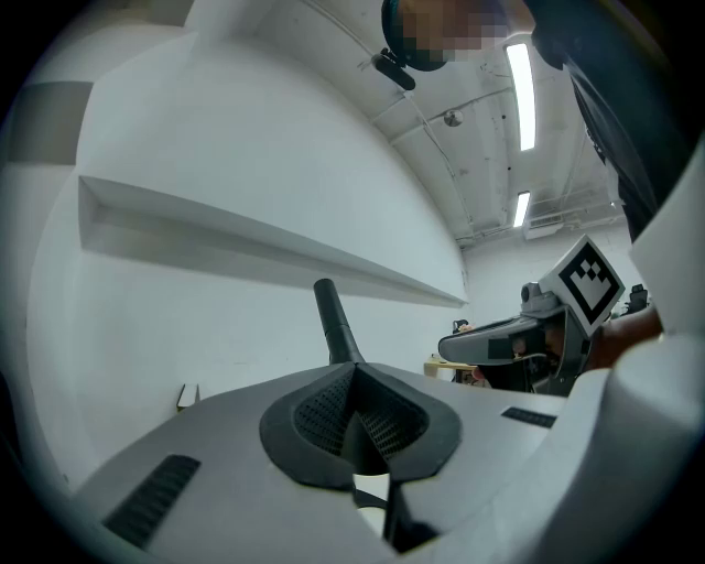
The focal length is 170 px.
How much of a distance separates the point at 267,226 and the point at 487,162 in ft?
9.557

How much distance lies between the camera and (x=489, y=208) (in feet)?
8.227

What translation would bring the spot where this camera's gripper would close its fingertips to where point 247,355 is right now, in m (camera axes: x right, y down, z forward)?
(-0.368, 0.196, 0.371)

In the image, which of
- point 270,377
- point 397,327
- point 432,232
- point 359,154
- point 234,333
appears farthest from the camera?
point 432,232

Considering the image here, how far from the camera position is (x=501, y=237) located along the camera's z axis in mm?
3299

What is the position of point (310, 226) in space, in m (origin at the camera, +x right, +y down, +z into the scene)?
(-0.157, -0.200, 0.571)

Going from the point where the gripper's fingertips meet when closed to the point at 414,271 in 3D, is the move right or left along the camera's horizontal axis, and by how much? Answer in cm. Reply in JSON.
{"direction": "right", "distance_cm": 43.8}

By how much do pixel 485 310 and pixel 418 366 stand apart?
12.212ft

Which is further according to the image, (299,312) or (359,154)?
(359,154)

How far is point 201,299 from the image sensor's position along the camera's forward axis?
1.343ft

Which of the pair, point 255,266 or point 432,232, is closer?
point 255,266

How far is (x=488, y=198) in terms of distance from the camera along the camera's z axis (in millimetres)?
2297

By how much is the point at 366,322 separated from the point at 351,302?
0.156 m

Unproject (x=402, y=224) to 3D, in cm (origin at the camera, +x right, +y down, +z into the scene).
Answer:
(36.2, -42.8, 116.9)

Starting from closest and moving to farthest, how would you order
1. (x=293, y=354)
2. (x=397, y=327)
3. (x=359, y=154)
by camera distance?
(x=293, y=354), (x=359, y=154), (x=397, y=327)

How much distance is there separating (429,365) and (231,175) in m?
1.928

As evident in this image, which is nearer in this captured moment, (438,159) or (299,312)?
(299,312)

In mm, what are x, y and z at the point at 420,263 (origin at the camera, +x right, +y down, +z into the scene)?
(538, -146, 1288)

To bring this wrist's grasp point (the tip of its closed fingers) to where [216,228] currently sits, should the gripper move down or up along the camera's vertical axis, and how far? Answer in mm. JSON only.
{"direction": "up", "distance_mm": 233}

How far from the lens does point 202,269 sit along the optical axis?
0.423m

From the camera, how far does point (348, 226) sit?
723mm

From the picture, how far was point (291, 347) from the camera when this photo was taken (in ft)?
1.971

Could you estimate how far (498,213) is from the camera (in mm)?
2570

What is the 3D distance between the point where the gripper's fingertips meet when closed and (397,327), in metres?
1.121

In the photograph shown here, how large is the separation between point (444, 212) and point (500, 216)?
4.787ft

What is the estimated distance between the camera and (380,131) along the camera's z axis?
4.375 feet

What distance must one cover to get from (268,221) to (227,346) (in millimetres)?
418
